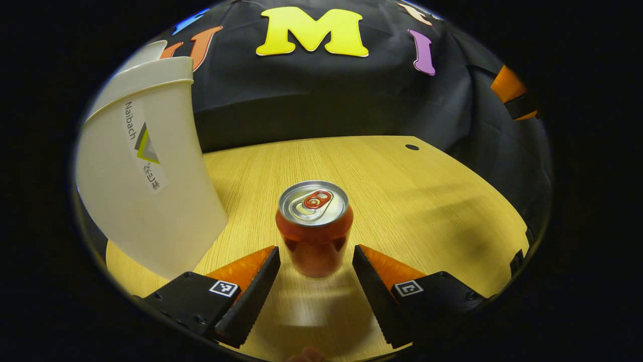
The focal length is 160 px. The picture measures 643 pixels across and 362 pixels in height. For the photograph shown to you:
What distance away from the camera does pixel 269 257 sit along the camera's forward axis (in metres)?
0.117

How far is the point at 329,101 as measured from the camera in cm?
42.3

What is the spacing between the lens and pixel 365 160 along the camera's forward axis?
39.7 cm

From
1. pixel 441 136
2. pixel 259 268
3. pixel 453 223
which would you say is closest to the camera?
pixel 259 268

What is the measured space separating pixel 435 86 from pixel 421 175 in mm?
474

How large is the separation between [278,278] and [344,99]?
516 millimetres

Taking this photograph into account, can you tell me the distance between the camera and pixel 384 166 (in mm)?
373

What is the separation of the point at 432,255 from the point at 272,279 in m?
0.208

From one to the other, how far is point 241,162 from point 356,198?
1.053 ft

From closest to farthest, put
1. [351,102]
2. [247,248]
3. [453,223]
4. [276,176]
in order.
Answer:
1. [247,248]
2. [453,223]
3. [276,176]
4. [351,102]

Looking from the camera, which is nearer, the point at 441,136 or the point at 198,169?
the point at 198,169

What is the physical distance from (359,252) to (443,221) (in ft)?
0.666

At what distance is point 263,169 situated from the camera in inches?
14.43

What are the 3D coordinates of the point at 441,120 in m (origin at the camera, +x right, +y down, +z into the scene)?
(0.522, -0.312, 0.497)

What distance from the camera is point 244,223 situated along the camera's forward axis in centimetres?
22.4

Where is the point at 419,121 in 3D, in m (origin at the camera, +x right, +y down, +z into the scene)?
(0.398, -0.287, 0.511)

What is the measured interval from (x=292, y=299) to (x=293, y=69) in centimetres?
54.3

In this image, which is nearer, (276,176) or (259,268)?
(259,268)

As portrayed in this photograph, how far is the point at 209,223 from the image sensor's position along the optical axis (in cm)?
17.9

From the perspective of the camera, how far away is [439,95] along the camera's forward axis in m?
0.426

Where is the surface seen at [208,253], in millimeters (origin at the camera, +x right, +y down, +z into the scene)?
(-160, 111, 168)

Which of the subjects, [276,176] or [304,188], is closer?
[304,188]

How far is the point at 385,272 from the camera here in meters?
0.090
